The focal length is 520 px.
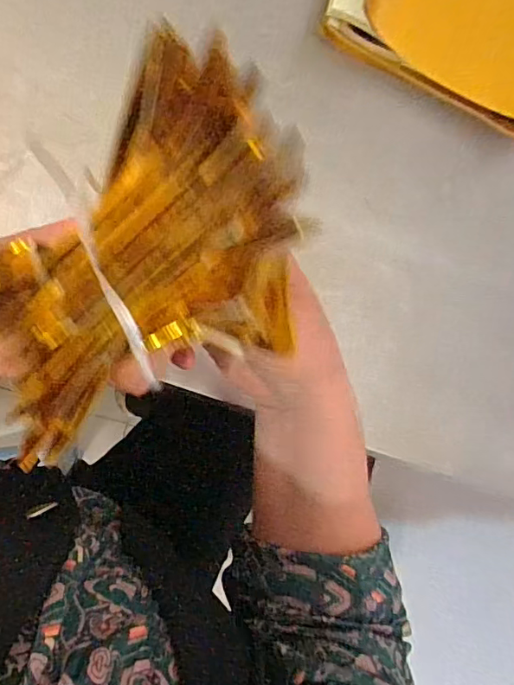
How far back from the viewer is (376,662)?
31.0 cm

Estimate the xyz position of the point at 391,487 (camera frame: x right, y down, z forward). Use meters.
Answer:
(0.224, 0.282, 1.003)

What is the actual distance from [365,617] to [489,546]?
615 millimetres

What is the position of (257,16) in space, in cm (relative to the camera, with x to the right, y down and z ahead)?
(-1.1, -24.9, 45.1)

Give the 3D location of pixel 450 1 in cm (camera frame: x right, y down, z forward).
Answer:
(13.6, -25.9, 49.1)

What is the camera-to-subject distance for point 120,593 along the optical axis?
0.799 feet

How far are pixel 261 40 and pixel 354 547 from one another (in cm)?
38.6

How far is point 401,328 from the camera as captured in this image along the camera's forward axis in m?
0.457

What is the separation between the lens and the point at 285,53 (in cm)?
45.9

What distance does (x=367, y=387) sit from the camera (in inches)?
17.74

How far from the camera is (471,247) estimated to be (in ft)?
1.619

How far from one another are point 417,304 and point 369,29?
204 mm

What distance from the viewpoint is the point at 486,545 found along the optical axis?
34.23 inches

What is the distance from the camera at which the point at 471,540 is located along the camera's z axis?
0.890m

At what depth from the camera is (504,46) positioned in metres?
0.491

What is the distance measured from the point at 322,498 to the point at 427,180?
0.924 feet
